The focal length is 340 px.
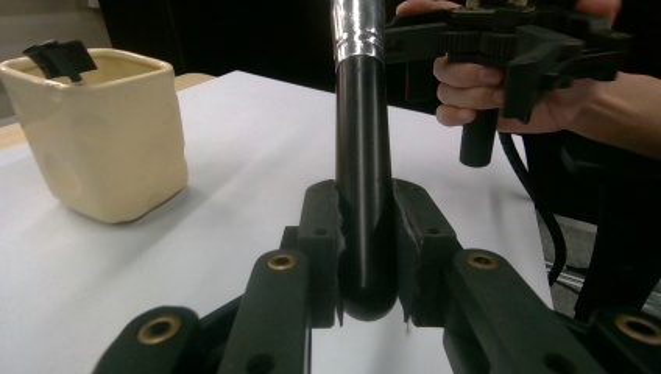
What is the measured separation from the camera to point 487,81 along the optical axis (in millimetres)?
223

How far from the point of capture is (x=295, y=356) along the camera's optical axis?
4.8 cm

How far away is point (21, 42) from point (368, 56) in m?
1.656

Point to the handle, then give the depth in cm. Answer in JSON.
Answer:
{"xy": [365, 179], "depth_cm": 8.8}

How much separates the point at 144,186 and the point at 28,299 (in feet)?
0.310

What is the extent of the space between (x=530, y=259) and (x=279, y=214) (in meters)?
0.216

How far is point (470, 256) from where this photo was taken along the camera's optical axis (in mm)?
72

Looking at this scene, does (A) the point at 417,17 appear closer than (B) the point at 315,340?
No

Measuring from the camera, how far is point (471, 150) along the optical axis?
0.887 feet

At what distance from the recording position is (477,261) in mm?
71

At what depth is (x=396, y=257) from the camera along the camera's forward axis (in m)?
0.086

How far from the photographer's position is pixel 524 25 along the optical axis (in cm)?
19.4

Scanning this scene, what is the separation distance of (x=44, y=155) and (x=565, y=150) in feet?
1.595

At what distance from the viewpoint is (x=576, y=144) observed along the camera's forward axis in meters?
0.382

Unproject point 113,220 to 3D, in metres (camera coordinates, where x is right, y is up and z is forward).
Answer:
(-0.160, -0.025, 0.248)

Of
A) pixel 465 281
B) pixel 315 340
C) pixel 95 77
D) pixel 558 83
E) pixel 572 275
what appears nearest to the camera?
pixel 465 281

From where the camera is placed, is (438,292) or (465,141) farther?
(465,141)

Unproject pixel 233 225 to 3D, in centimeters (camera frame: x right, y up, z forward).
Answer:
(-7.8, -3.1, 27.4)
